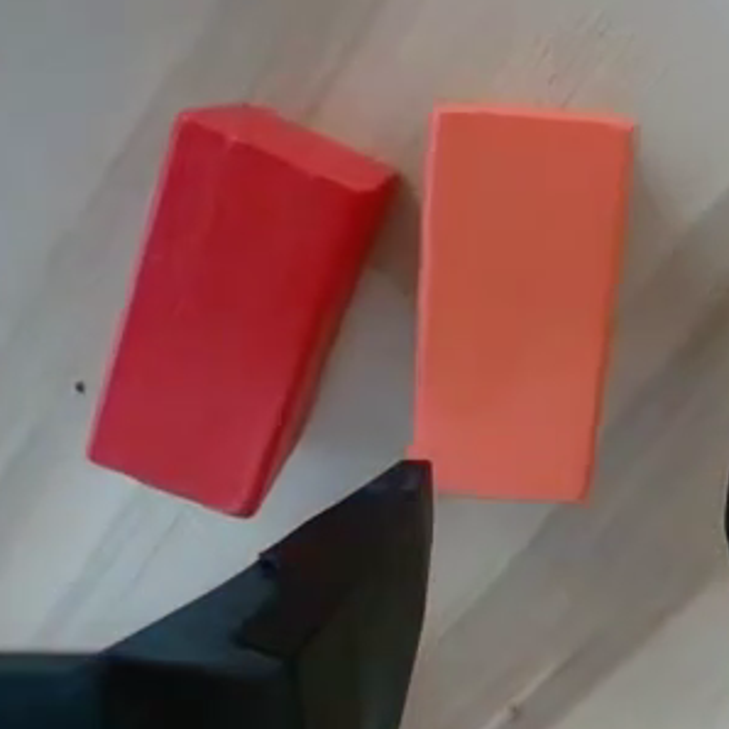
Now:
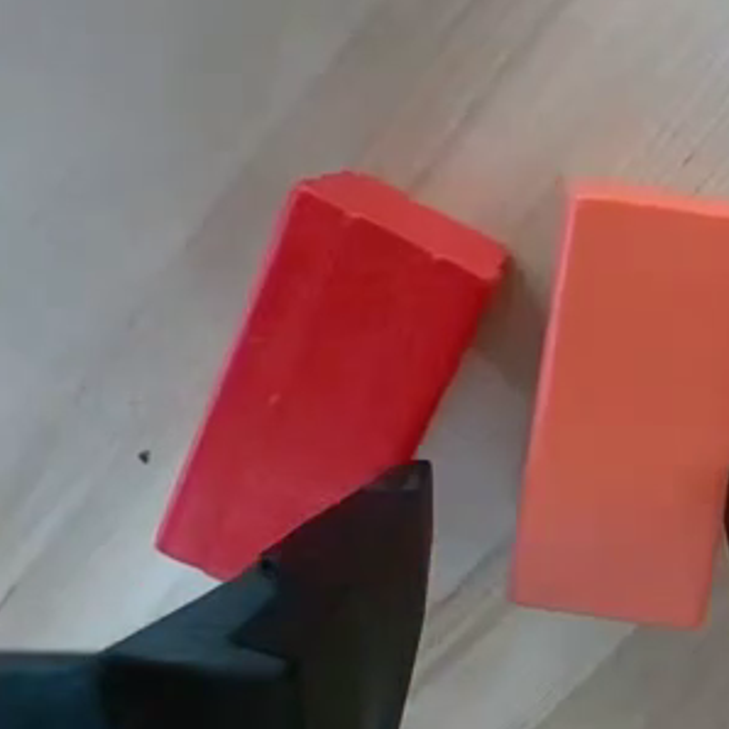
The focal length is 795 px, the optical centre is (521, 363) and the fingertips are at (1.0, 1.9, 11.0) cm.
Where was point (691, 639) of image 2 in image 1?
[599, 522]
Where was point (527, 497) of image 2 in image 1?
[420, 397]
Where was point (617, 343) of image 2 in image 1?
[483, 242]
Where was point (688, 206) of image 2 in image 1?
[540, 114]
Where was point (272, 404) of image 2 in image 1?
[179, 321]
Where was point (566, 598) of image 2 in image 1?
[464, 484]
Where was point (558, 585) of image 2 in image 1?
[457, 472]
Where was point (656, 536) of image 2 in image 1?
[536, 416]
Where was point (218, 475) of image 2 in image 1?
[136, 388]
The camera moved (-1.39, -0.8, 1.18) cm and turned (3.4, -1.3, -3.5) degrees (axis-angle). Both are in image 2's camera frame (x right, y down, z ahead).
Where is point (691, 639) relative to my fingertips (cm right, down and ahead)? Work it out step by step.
Same point in image 1: (599, 522)
Lens distortion: small
With the camera's turn undone = (599, 522) rotated by (-3.4, 1.3, 3.5) degrees = (607, 577)
Shift in x = 607 - 691 = -84 px
Pixels from centre = 607 - 521 = 86 px
Depth = (focal length * move right - pixels from centre * move ahead) / shift = (795 * (-1.39) - 86 * 1.18) / (-84) = (-1105.05 - 101.48) / (-84) = -1206.53 / (-84) = 14.4 cm
Right of the camera = (x - centre x) * depth / focal length = (691 - 521) * 14.4 / 795 = 3.1 cm
Down from the camera = (y - centre y) * depth / focal length = (639 - 363) * 14.4 / 795 = 5.0 cm
Offset = (right, down, depth) - fingertips = (3.1, 5.0, 14.4) - (1.0, 1.9, 11.0) = (2.1, 3.1, 3.4) cm
Would closing now pinch that exact spot? no
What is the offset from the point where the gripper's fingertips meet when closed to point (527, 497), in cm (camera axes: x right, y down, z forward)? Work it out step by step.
Same point in image 1: (420, 397)
Lens distortion: small
With the camera's turn undone = (420, 397) rotated by (-3.4, 1.3, 3.5) degrees = (435, 439)
Shift in x = 435 - 527 = -92 px
Pixels from centre = 435 - 521 = -86 px
Depth = (focal length * move right - pixels from centre * move ahead) / shift = (795 * (-1.39) - (-86) * 1.18) / (-92) = (-1105.05 - (-101.48)) / (-92) = -1003.57 / (-92) = 10.9 cm
Right of the camera = (x - centre x) * depth / focal length = (527 - 521) * 10.9 / 795 = 0.1 cm
Down from the camera = (y - centre y) * depth / focal length = (497 - 363) * 10.9 / 795 = 1.8 cm
Offset = (right, down, depth) - fingertips = (0.1, 1.8, 10.9) - (1.0, 1.9, 11.0) = (-0.9, -0.1, -0.1) cm
Would closing now pinch that exact spot? yes
